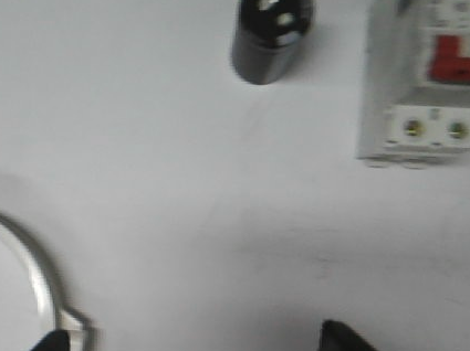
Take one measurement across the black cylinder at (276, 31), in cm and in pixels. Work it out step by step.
Actual size ≈ 2.7 cm
Edges: (238, 13), (299, 43)
Apparent size = √((299 − 238)² + (43 − 13)²) = 68 px
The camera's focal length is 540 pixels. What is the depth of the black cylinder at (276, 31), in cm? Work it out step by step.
Depth = focal length × actual size / apparent size = 540 × 2.7 / 68 = 21.4 cm
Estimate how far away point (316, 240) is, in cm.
25.5
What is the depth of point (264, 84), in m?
0.256
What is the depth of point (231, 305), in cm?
25.2
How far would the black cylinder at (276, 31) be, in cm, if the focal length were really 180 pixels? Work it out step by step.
Depth = focal length × actual size / apparent size = 180 × 2.7 / 68 = 7.1 cm
